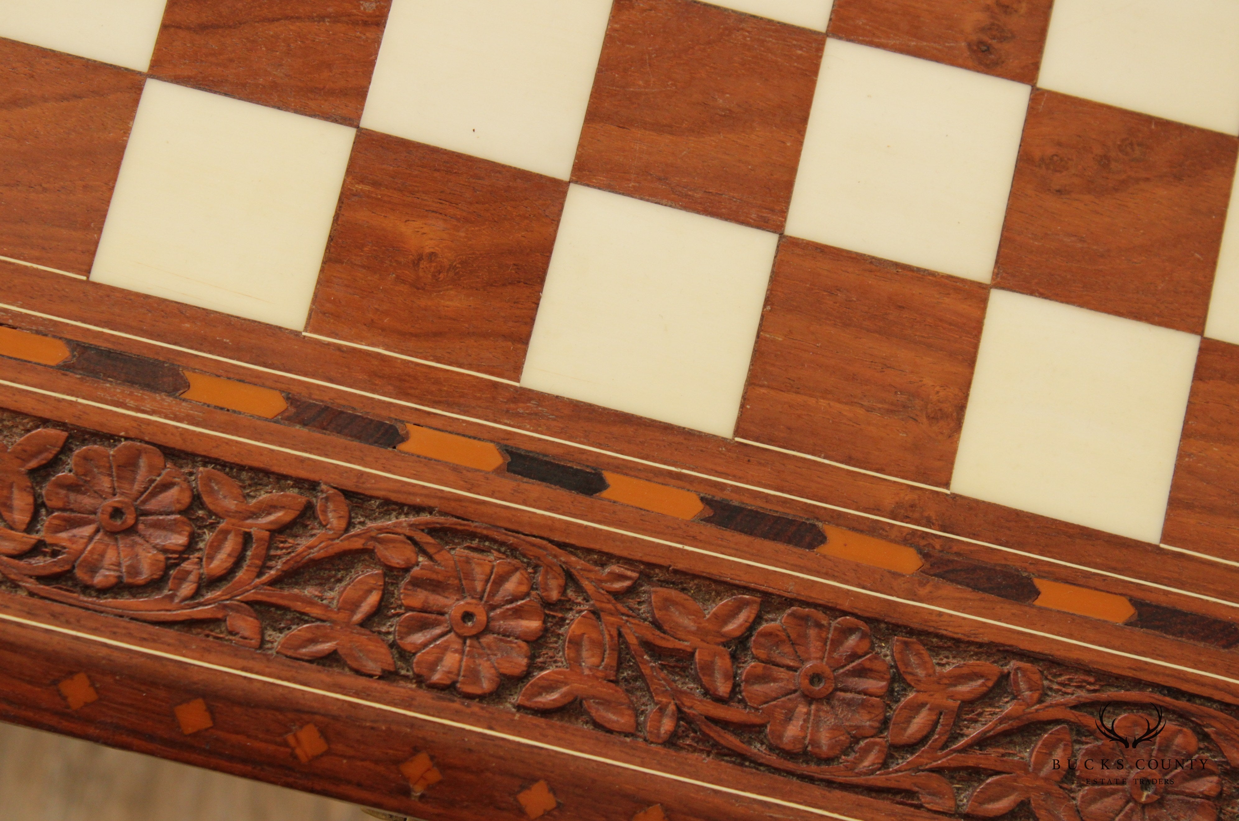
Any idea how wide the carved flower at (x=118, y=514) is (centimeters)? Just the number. 2.4
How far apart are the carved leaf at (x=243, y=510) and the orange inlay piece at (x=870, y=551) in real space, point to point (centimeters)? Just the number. 11.2
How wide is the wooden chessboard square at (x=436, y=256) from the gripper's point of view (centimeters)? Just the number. 4.0
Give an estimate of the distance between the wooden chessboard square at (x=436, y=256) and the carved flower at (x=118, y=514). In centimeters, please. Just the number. 7.2
